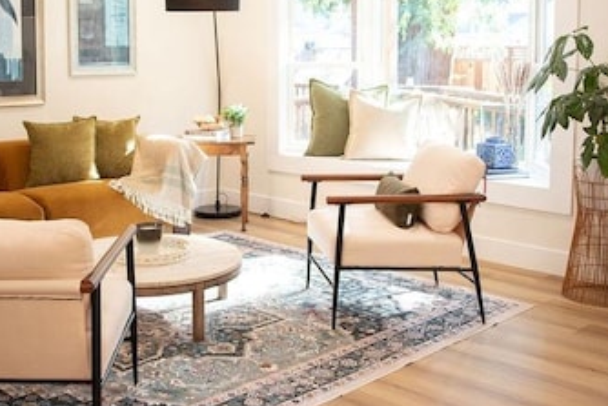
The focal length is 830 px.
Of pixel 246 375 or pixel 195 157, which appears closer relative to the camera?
pixel 246 375

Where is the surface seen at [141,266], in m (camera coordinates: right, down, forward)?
(-0.74, 0.29, 3.72)

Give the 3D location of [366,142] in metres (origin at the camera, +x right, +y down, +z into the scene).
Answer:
(0.46, -0.44, 6.08)

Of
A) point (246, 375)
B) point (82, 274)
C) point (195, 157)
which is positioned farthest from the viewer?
point (195, 157)

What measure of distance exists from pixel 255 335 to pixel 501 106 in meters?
2.84

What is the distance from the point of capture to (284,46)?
21.4 feet

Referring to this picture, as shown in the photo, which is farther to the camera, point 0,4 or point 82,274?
point 0,4

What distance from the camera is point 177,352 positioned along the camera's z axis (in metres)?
3.69

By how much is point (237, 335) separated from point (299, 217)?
8.76 feet

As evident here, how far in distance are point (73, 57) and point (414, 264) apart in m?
3.23

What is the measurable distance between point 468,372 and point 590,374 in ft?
1.66

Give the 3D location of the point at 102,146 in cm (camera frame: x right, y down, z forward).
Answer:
(-136, -38, 552)

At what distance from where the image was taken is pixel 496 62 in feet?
19.4

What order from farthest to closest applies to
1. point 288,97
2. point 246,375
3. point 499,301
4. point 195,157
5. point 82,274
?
point 288,97, point 195,157, point 499,301, point 246,375, point 82,274

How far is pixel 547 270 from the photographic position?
5106 mm

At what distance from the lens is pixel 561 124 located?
4414 millimetres

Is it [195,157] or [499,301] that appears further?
[195,157]

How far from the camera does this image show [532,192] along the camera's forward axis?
511 centimetres

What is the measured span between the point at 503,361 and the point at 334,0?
3626mm

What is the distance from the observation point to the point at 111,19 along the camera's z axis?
6170 millimetres

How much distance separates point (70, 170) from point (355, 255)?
2216mm

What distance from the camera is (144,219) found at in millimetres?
5271

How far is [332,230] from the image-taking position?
4215mm
